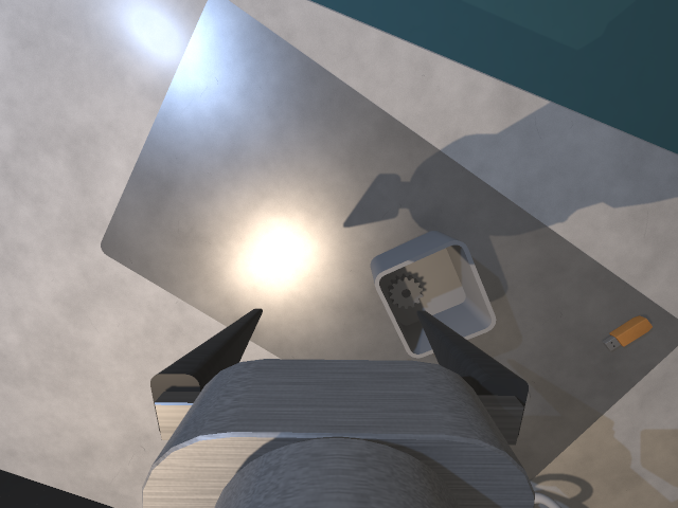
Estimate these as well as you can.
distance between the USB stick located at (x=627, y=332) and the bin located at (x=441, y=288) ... 20.4 cm.
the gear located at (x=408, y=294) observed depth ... 29.4 cm.
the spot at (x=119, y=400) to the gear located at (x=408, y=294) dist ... 39.5 cm.
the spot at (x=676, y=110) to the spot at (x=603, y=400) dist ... 118.5 cm.
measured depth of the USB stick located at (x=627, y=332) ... 29.4 cm.
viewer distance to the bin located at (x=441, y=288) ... 30.0 cm.
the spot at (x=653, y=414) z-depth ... 32.6 cm.
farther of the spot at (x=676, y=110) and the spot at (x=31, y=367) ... The spot at (x=676, y=110).
